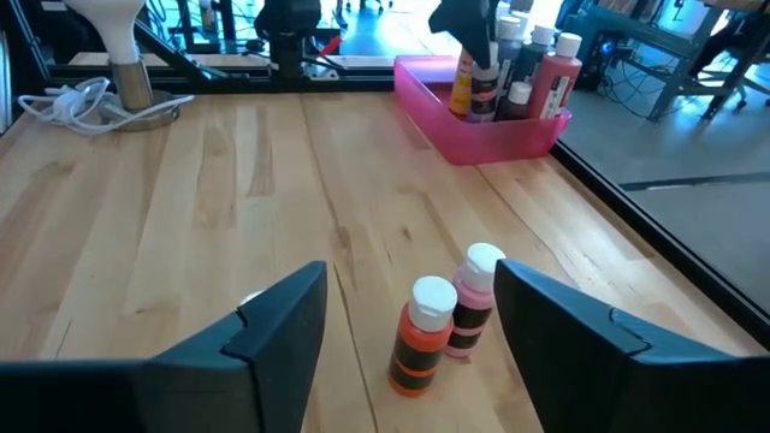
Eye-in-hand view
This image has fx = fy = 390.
Is the pink-bodied bottle at (474,276) to the right or left of the gripper in the image?
right

Is the straight-line distance from the robot's fingertips to the orange-bodied bottle at (424,334) at most 0.06 m? (Y/N)
N

Would moving the gripper ahead by 0.3 m leave its fingertips short of the pink-bodied bottle at (474,276)? (Y/N)
N

